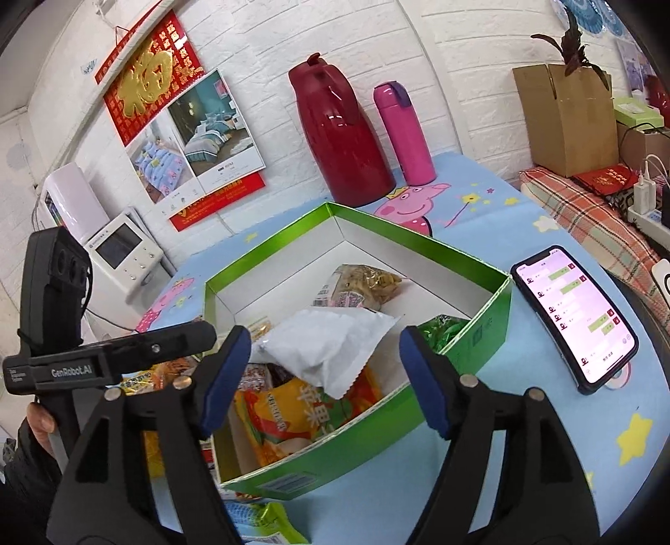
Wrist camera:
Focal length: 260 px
Operator: camera-to-orange packet at (292, 414) minus camera-to-green box at (456, 348)? Report lengths in inches.
Robot: Depth difference is 1.1 inches.
Operator: How far off is the spot at (298, 222) from the orange packet at (292, 414)? Report lengths in inches.
Robot: Roughly 10.3 inches.
Operator: Based on this photo, what's the distance between the white packet at (335, 348) and the green box at (456, 348)? Report lengths in inches.
Robot: The distance is about 2.7 inches.
Operator: From where the camera sits, does the spot at (194, 315) lie nearer than the white packet at (335, 348)?
Robot: No.
Operator: Work out how far the spot at (298, 222) is from the camera's viewpoint. Report lengths in inches.
Robot: I'd say 14.0 inches.
Operator: Guess how far the spot at (322, 284) is from the lens. Report lengths in inches.
Robot: I'd estimate 13.1 inches.
Operator: is the spot at (414, 473) further away than 3 inches from cam
Robot: Yes.
Operator: Estimate the depth separation of the spot at (494, 139) relative to the spot at (315, 416). Report lengths in inches.
Robot: I'd say 12.9 inches.
